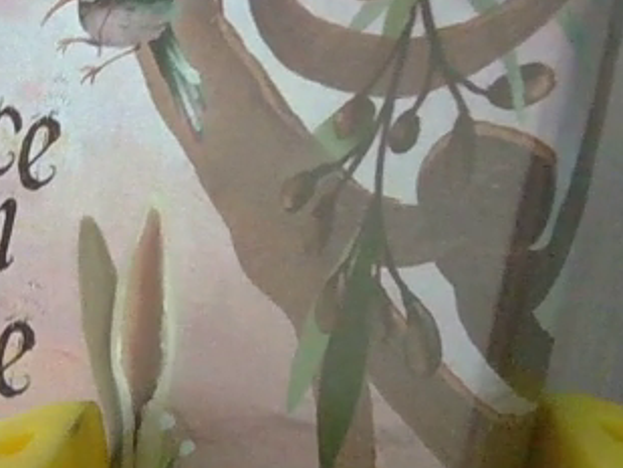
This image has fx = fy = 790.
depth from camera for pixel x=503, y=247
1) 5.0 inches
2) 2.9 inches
2
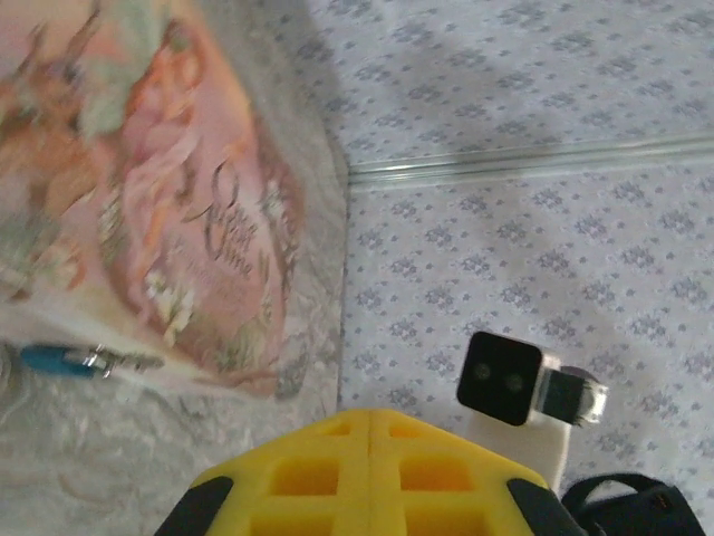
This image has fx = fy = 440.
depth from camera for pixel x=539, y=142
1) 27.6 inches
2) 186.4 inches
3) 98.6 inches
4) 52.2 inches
1
